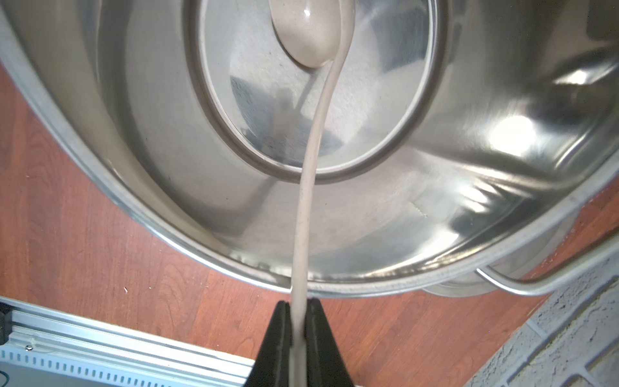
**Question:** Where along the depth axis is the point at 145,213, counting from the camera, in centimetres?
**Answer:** around 8.5 cm

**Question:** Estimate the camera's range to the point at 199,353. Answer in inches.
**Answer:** around 14.3 in

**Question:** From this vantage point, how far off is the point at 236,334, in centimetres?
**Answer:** around 35.2 cm

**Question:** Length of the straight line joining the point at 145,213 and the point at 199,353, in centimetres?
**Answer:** around 38.6 cm

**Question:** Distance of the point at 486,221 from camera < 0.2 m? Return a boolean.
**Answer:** true

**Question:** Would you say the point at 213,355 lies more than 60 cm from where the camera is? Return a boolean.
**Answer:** false

